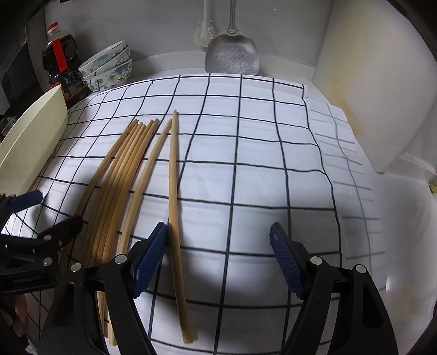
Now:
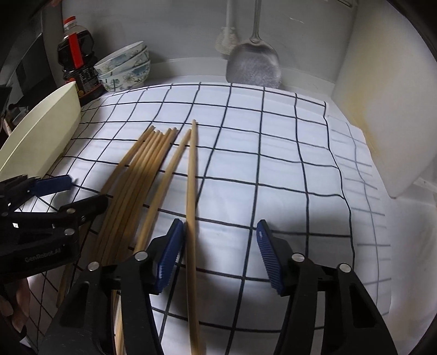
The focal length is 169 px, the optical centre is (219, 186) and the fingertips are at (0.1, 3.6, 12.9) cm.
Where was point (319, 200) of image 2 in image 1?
[298, 176]
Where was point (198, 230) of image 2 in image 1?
[180, 209]
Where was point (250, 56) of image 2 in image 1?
[227, 46]
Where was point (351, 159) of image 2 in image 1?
[332, 136]
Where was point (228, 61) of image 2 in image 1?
[206, 53]
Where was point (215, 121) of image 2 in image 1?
[195, 109]
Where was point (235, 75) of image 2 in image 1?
[214, 66]
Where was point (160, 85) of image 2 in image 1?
[142, 81]
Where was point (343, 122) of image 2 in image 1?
[323, 103]
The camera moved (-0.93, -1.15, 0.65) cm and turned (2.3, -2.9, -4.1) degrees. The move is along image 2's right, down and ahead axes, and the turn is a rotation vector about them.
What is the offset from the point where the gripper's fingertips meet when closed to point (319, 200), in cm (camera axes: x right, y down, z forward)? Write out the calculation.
Match in image 1: (298, 176)
Lens distortion: too large to triangulate
Depth ≈ 13.4 cm
Right of the camera ≈ 9.1 cm
Down from the camera ≈ 1.3 cm
From the fingertips = (right, down, depth) - fingertips = (9.1, 1.3, 13.4) - (0.1, 3.6, 12.9) = (9.0, -2.3, 0.5) cm
Would closing now pinch that exact spot? no
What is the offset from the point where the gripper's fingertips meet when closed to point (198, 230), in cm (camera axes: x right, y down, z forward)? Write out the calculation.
Match in image 1: (180, 209)
Lens distortion: small
Corrected for the turn = (180, 209) rotated by (-2.3, 2.9, 4.1) degrees = (187, 213)
Parallax in y = 213 - 230 = -17 px
Pixels from centre = 213 - 186 = 27 px
Depth = (focal length * move down - pixels from centre * move ahead) / parallax = (169 * (-1.15) - 27 * 0.65) / (-17) = (-194.35 - 17.55) / (-17) = -211.9 / (-17) = 12.5 cm
Right of the camera ≈ -1.6 cm
Down from the camera ≈ 3.4 cm
From the fingertips = (right, down, depth) - fingertips = (-1.6, 3.4, 12.5) - (0.1, 3.6, 12.9) = (-1.7, -0.2, -0.4) cm
Would closing now pinch that exact spot? yes
